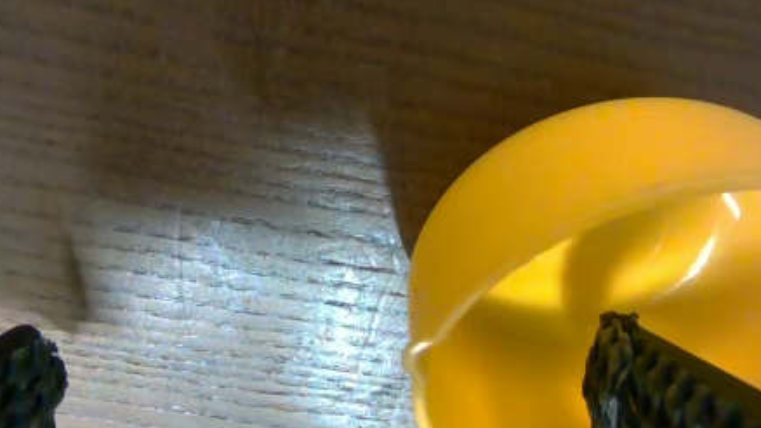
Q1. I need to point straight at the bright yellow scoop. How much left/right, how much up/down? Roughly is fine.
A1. 7 centimeters to the right; 2 centimeters up.

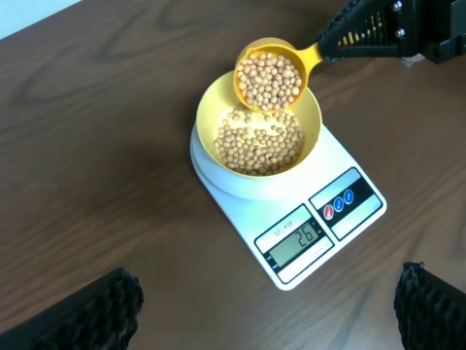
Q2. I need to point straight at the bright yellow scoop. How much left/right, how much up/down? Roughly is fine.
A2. 3 centimeters to the right; 4 centimeters up.

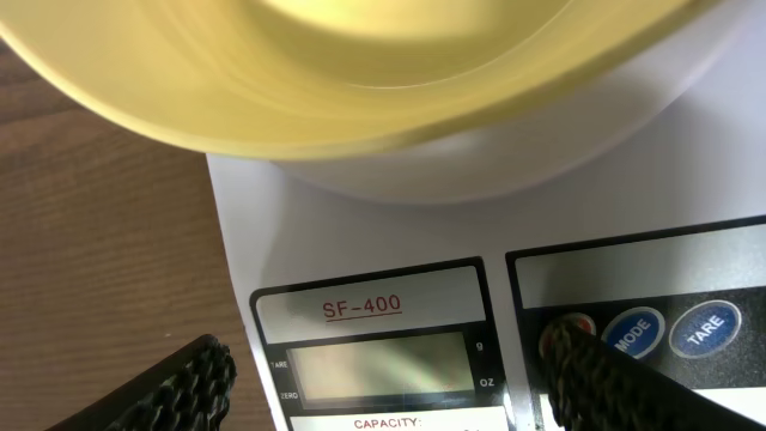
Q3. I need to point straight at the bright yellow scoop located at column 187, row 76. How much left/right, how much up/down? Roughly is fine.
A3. 3 centimeters to the left; 7 centimeters up.

